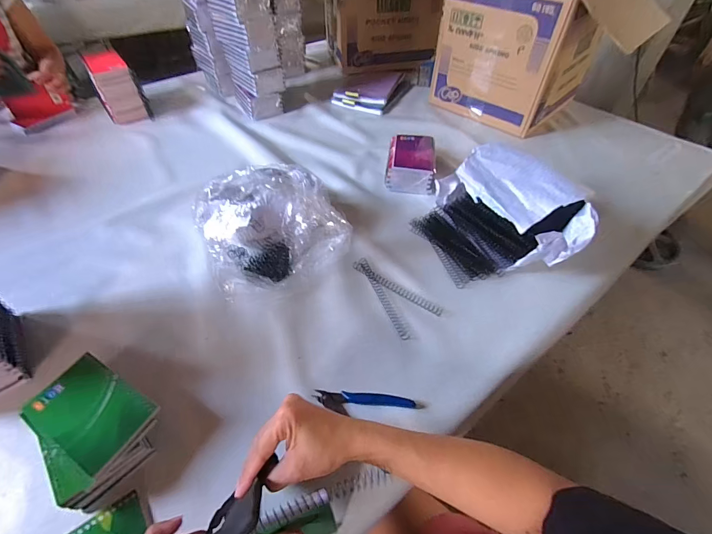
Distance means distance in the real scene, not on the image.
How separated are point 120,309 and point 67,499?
10.24 inches

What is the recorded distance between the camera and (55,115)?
881mm

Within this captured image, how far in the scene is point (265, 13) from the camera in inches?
30.75

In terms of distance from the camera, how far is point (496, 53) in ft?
2.61

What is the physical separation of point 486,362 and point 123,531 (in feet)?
1.47

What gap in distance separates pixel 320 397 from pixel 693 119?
5.407ft

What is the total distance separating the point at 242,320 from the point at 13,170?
2.214 ft

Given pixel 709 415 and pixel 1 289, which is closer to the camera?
pixel 1 289

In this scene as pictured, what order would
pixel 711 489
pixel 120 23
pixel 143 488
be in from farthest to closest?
pixel 120 23 > pixel 711 489 > pixel 143 488

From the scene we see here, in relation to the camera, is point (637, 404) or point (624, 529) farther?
point (637, 404)

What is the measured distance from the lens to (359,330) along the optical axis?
515mm

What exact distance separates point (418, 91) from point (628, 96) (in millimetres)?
928

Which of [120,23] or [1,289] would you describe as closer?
[1,289]

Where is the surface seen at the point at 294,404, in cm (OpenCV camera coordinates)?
(-5.9, 13.0, 33.6)

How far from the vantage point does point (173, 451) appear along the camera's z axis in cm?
40.6

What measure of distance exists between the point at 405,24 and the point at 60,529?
1.22 m

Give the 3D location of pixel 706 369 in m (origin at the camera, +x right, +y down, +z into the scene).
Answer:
(1.255, 0.366, 1.326)

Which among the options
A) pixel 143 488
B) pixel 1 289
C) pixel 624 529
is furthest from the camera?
pixel 1 289

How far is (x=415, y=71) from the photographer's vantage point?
1.06 meters

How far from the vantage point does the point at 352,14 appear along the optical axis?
0.94 meters

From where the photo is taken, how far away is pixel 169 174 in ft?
2.50

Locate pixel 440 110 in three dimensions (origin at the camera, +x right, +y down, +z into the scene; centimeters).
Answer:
(22.7, -42.4, 95.9)

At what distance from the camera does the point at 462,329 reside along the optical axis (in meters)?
0.52
